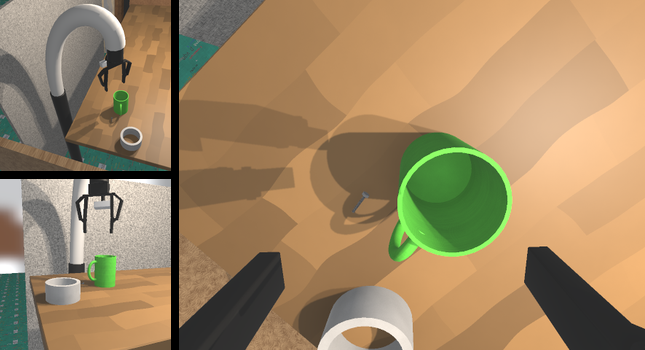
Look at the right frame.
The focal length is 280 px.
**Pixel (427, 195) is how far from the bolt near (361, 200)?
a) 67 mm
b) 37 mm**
a

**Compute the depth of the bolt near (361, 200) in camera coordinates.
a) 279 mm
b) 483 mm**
a

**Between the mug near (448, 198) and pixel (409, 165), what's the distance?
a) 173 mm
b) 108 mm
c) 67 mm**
b

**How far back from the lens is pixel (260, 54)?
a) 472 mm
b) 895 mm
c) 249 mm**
c

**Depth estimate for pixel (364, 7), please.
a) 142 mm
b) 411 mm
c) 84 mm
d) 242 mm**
d

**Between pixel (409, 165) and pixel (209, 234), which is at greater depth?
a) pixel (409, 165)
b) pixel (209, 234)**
b

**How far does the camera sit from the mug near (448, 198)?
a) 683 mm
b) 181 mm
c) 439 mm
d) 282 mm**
d

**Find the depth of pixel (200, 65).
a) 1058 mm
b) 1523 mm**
a

